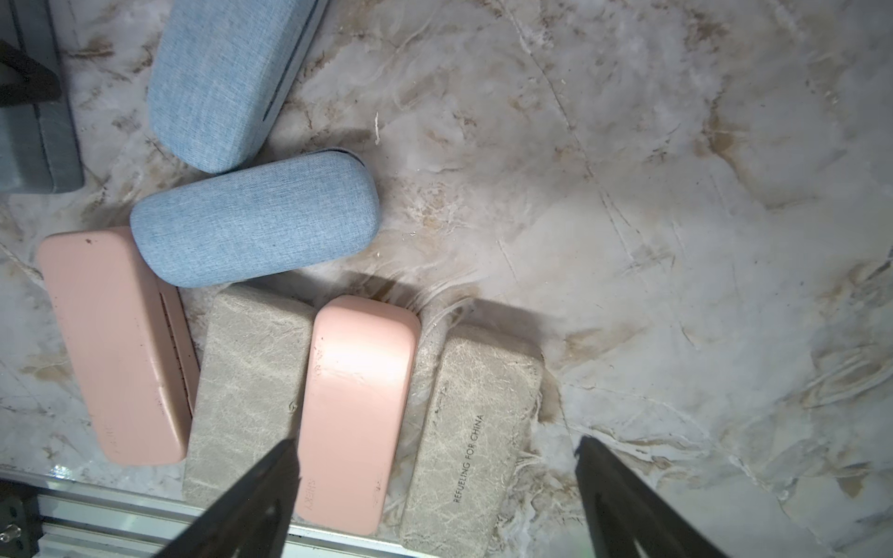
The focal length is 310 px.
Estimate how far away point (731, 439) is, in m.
0.233
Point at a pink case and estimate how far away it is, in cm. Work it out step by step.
Position in the image: (364, 343)
Edge pixels: (326, 526), (372, 301)
Size in the image = sqrt((372 - 326)^2 + (526 - 301)^2) = 230 px
Physical size: about 16.3 cm
Distance from the camera = focal length * physical size / size in the image = 310 * 16.3 / 230 = 22.0 cm
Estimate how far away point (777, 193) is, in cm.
19.8
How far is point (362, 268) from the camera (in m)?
0.224
